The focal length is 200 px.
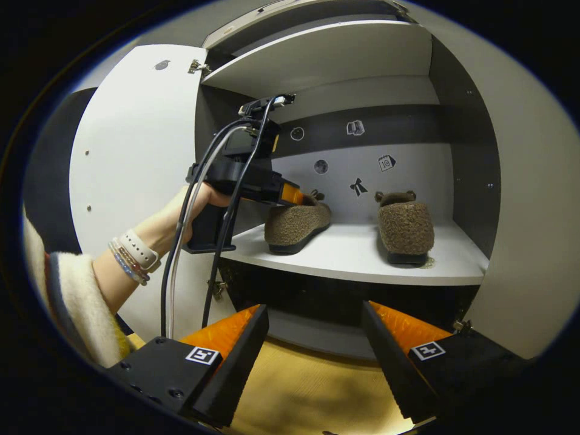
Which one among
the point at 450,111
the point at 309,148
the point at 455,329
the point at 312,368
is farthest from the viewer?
the point at 309,148

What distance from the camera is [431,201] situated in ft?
1.187

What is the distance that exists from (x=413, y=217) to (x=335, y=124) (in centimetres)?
37.5

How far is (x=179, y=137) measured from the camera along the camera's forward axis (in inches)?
12.23

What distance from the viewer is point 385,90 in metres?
0.342

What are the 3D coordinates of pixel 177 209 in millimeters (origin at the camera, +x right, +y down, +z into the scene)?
(-137, -11, 208)

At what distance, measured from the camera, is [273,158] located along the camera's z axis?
1.843ft

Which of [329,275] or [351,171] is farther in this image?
[351,171]

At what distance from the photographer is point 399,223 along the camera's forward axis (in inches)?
7.69

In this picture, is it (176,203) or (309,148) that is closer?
(176,203)

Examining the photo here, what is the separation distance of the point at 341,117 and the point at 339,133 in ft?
0.174

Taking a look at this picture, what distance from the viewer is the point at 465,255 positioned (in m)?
0.183

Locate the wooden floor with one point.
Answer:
(309,399)

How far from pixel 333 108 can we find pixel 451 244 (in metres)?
0.450

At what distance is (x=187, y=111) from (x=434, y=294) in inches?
28.91

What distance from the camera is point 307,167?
1.683 feet

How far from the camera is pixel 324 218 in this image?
1.287ft

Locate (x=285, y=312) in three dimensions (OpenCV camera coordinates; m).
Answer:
(-0.016, 0.256, 0.415)
